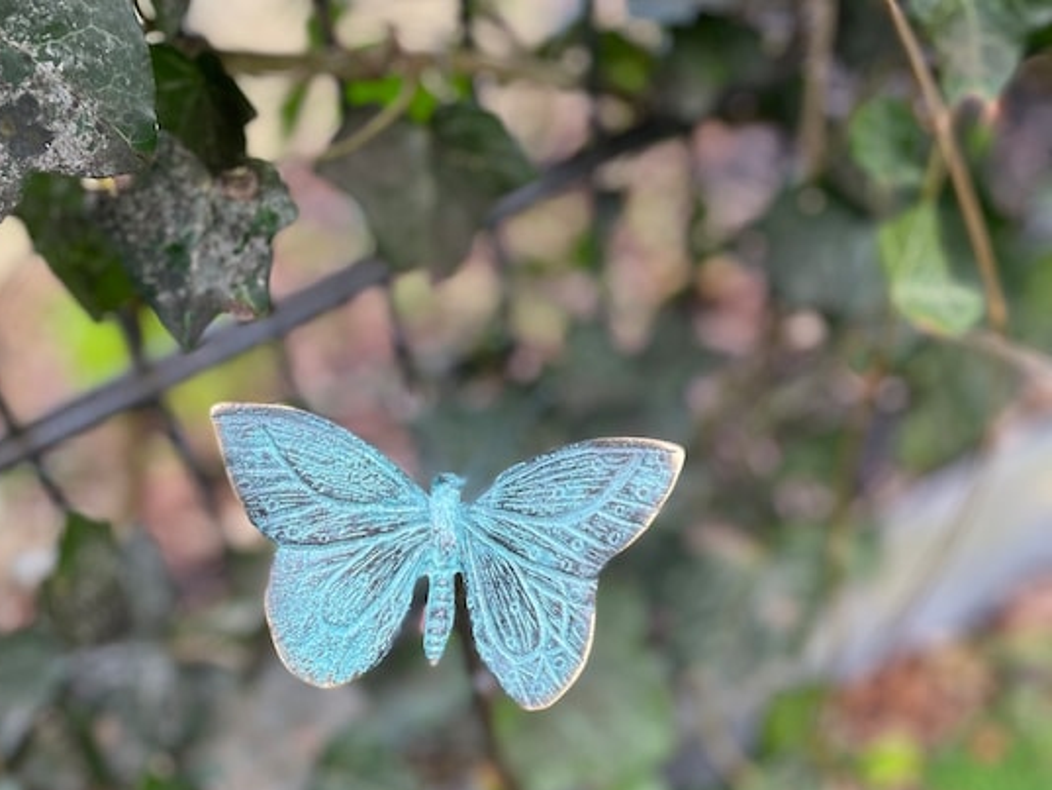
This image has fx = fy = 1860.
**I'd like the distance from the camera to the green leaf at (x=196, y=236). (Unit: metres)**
It's roughly 0.395 m from the lens.

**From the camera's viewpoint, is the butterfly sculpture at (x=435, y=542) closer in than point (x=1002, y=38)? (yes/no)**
Yes.

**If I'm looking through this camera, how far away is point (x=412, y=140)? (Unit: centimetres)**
Its depth is about 44.8 cm.

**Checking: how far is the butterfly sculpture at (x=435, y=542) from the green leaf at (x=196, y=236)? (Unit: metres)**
Somewhere around 0.093 m.

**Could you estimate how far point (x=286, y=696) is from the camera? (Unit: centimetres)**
That's 52.4 cm.

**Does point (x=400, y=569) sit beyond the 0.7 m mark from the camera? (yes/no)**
No.

